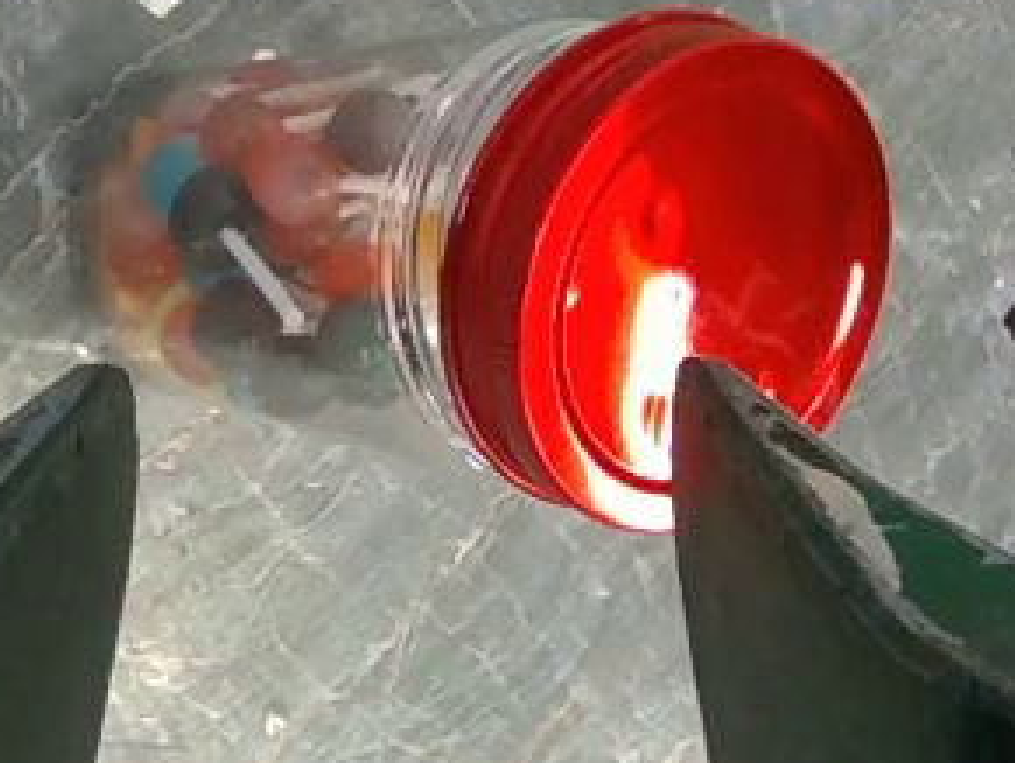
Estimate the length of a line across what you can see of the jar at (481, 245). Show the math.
Physical span ≈ 5.8 cm
Edges: (415, 454), (553, 21)
Span in pixels = √((553 - 415)² + (454 - 21)²) = 454 px
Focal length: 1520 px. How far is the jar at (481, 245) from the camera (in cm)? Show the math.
Distance = focal length · physical span / span in pixels = 1520 · 5.8 / 454 = 19.4 cm
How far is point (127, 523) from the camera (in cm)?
14.2
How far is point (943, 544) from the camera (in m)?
0.097
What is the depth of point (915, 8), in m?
0.401
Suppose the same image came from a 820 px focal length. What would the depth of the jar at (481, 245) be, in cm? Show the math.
Distance = focal length · physical span / span in pixels = 820 · 5.8 / 454 = 10.5 cm
